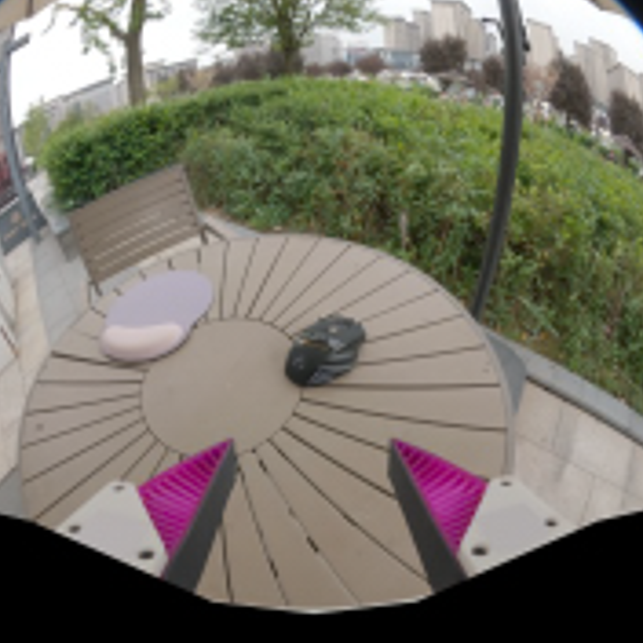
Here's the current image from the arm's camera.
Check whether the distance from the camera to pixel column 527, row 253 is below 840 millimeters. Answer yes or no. No.
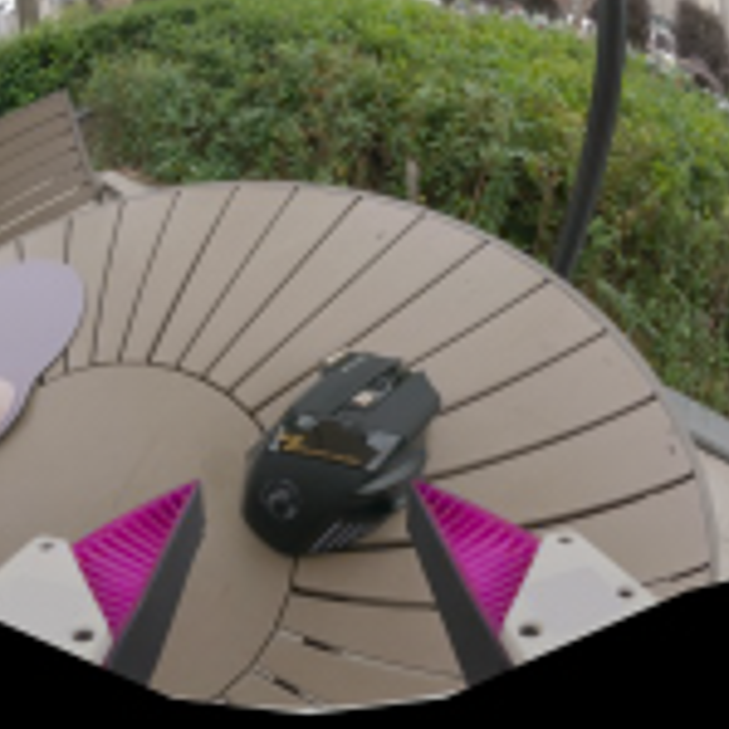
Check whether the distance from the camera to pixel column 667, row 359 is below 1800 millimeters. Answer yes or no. Yes.
